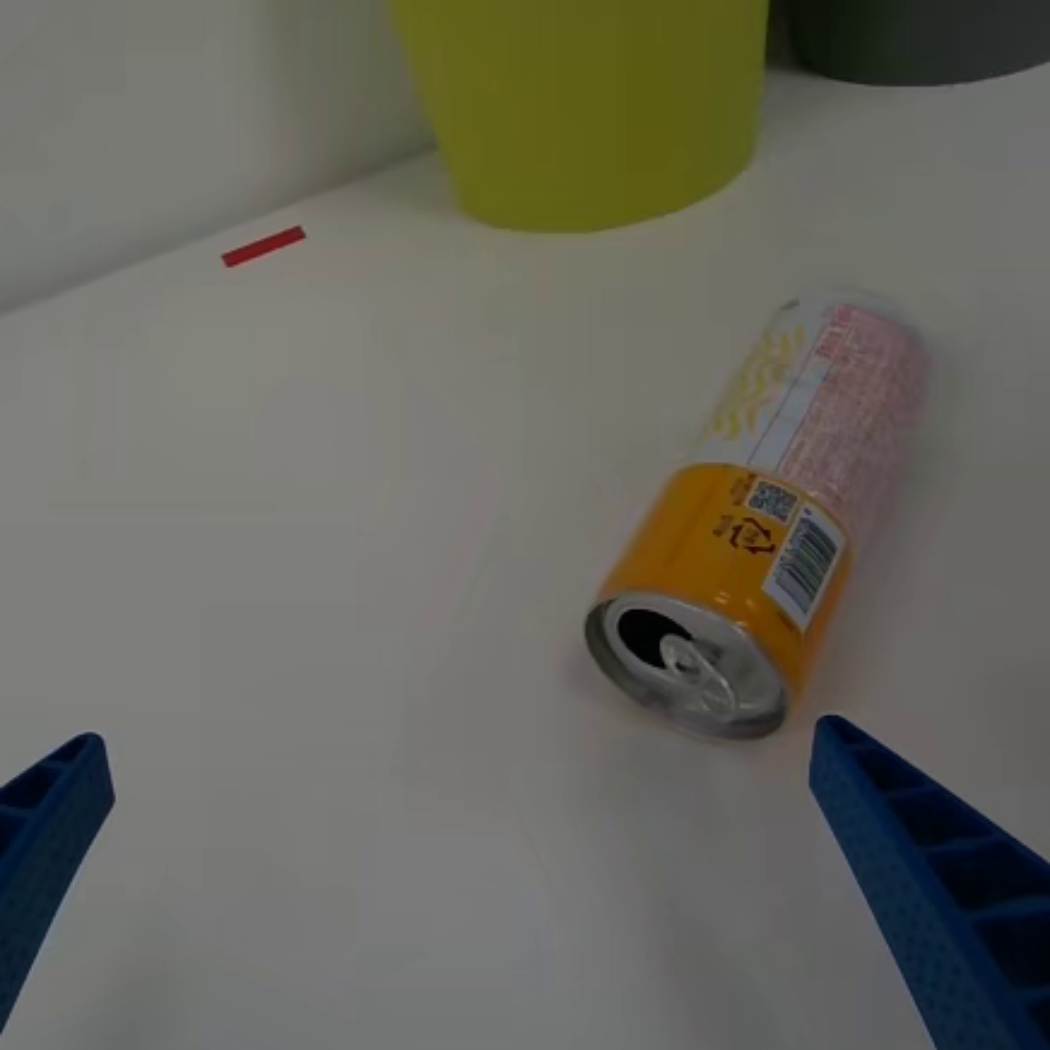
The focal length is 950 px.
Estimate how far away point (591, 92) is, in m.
0.393
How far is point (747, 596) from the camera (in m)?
0.211
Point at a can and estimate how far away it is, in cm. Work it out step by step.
Position in the image: (735, 584)
Endpoints: (688, 461), (853, 555)
Apparent size = sqrt((853 - 688)^2 + (555 - 461)^2) = 190 px
Real size: about 4.6 cm
Depth = focal length * real size / apparent size = 950 * 4.6 / 190 = 23.0 cm
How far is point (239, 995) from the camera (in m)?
0.209
